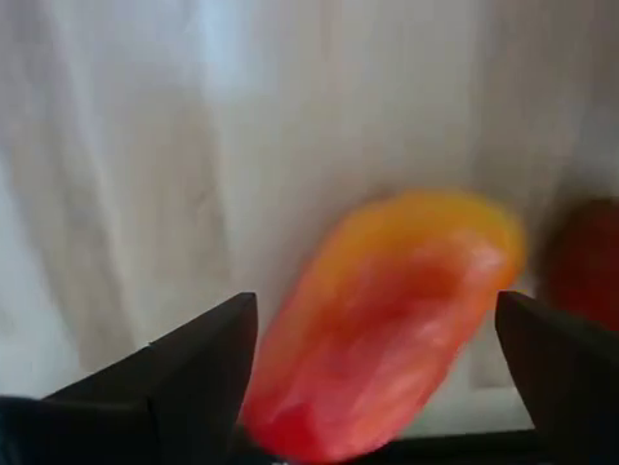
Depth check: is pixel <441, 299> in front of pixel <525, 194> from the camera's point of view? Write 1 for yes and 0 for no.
1

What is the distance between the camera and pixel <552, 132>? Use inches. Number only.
5.6

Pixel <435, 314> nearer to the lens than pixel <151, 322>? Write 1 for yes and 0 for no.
1

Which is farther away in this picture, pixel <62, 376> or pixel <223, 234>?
pixel <62, 376>

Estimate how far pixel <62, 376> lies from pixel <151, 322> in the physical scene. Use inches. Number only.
1.9

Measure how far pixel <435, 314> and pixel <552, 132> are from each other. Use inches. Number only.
3.2

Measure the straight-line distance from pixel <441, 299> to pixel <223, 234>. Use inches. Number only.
3.3

